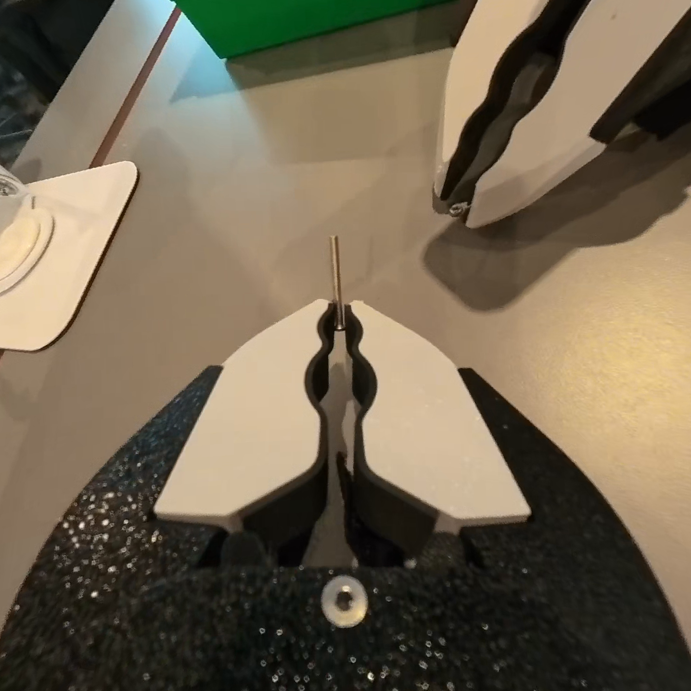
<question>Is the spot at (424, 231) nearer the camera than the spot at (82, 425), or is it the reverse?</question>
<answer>the spot at (424, 231)</answer>
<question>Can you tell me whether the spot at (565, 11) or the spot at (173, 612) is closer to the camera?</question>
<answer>the spot at (173, 612)</answer>
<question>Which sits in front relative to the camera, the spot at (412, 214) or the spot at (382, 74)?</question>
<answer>the spot at (412, 214)</answer>
